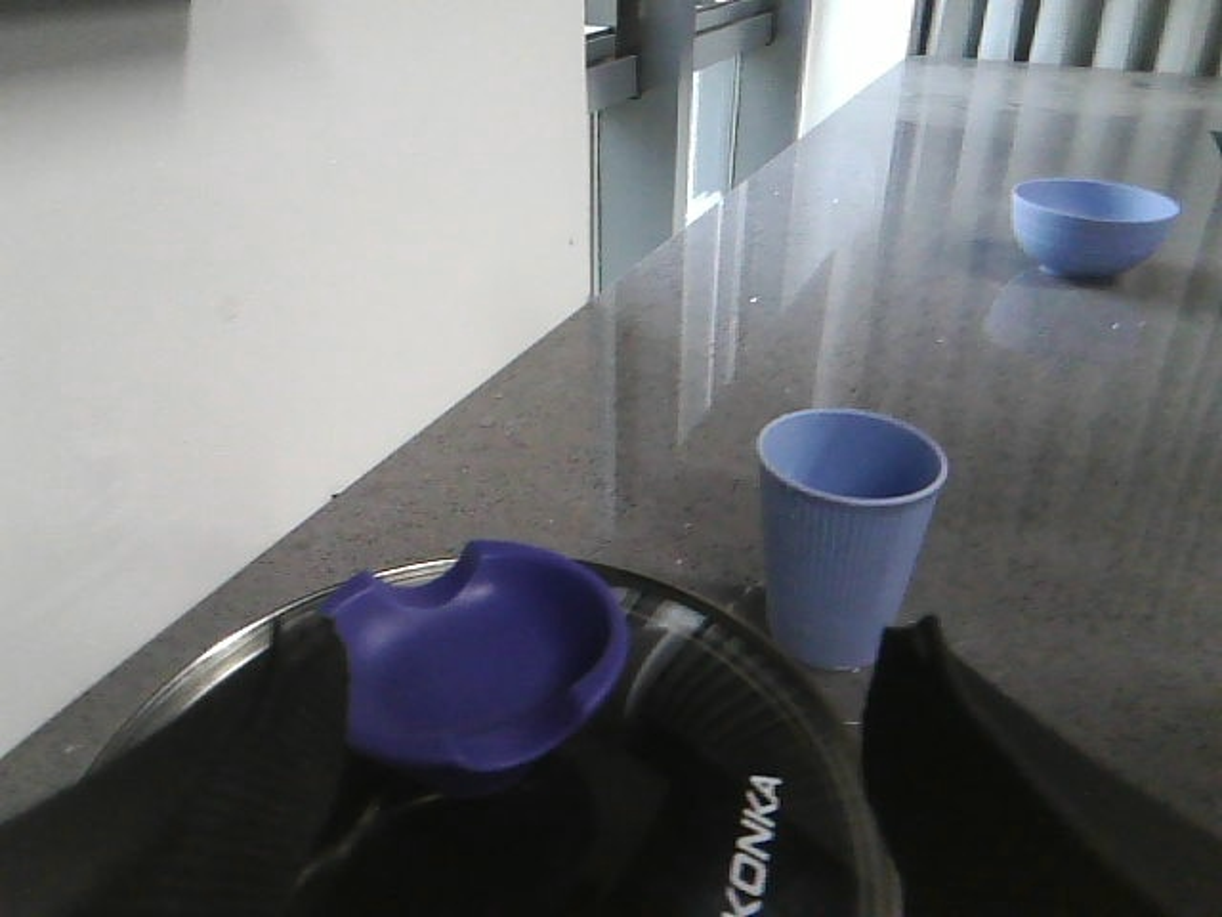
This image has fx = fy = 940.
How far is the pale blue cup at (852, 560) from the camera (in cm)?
43.7
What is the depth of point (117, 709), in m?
0.41
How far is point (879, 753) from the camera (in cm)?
11.1
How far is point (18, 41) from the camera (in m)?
0.34
